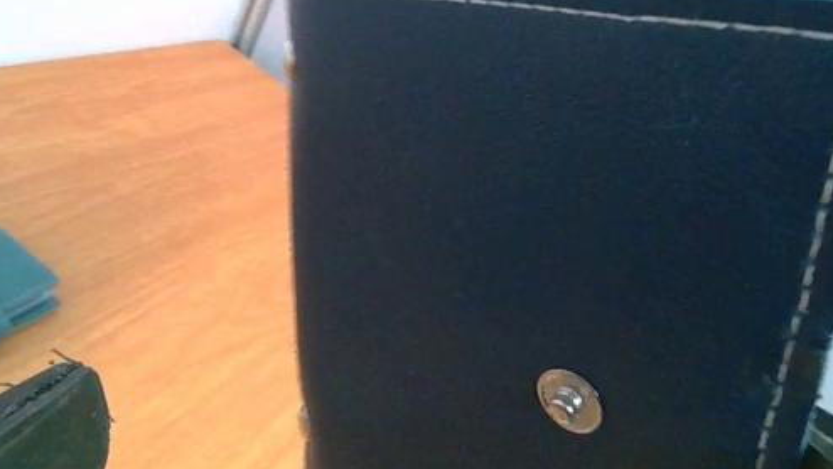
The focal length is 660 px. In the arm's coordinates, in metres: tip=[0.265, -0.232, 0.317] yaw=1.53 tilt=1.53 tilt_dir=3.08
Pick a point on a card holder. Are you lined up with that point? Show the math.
Card holder: pixel (585, 191)
Spot straight below the gripper: (403, 404)
Error right in the picture: about 0.003 m
Error up in the picture: about -0.003 m
Picture right, in the arm's axes = (cos(yaw), sin(yaw)) = (cos(1.53), sin(1.53)) = (0.041, 0.999)
Picture up, in the arm's axes = (-sin(yaw), cos(yaw)) = (-0.999, 0.041)
Move = error right * picture right + error up * picture up = 0.003 * (0.041, 0.999) + (-0.003) * (-0.999, 0.041) = (0.003, 0.003) m
New position = tip + move = (0.265, -0.232) + (0.003, 0.003) = (0.268, -0.229) m
Length of the move = sqrt(0.003^2 + 0.003^2) = 0.004 m
Lined up (within 0.02 m)? 0.004 < 0.02, so yes
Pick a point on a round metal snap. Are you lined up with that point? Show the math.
Round metal snap: pixel (570, 404)
Spot straight below the gripper: (403, 404)
Error right in the picture: about 0.015 m
Error up in the picture: about -0.008 m
Picture right, in the arm's axes = (cos(yaw), sin(yaw)) = (cos(1.53), sin(1.53)) = (0.041, 0.999)
Picture up, in the arm's axes = (-sin(yaw), cos(yaw)) = (-0.999, 0.041)
Move = error right * picture right + error up * picture up = 0.015 * (0.041, 0.999) + (-0.008) * (-0.999, 0.041) = (0.009, 0.015) m
New position = tip + move = (0.265, -0.232) + (0.009, 0.015) = (0.274, -0.217) m
Length of the move = sqrt(0.009^2 + 0.015^2) = 0.017 m
Lined up (within 0.02 m)? 0.017 < 0.02, so yes
